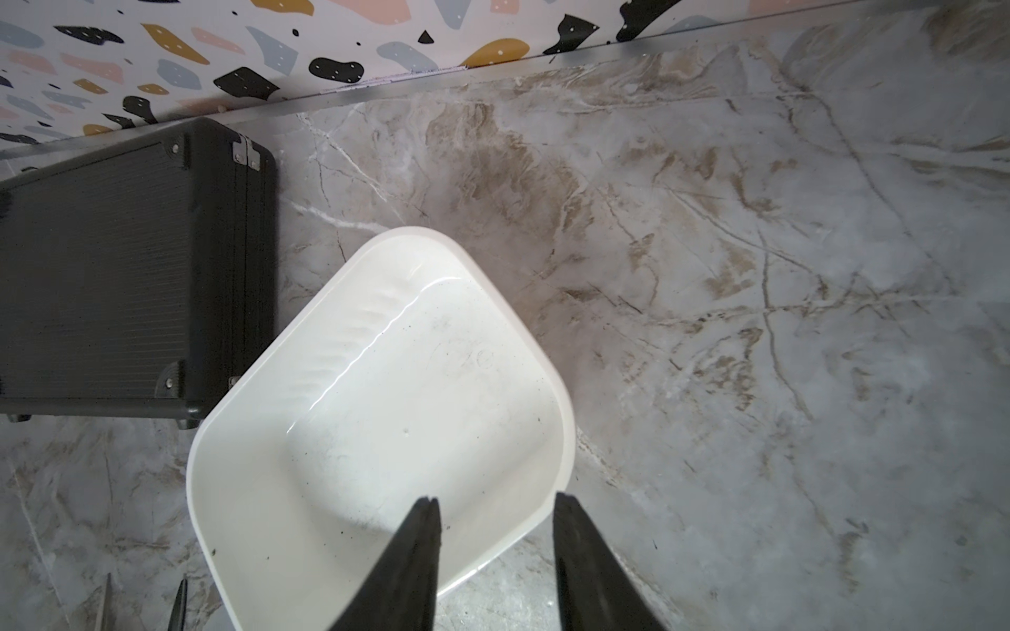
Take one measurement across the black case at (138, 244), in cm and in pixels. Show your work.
Real span ≈ 20.0 cm
Edge pixels: (138, 138), (138, 416)
Apparent span = 416 - 138 = 278 px
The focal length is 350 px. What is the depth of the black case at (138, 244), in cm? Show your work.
Depth = focal length × real span / apparent span = 350 × 20.0 / 278 = 25.2 cm
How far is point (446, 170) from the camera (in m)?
0.27
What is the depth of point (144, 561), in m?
0.34
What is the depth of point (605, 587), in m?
0.06
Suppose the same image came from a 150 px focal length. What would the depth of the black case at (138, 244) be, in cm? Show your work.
Depth = focal length × real span / apparent span = 150 × 20.0 / 278 = 10.8 cm
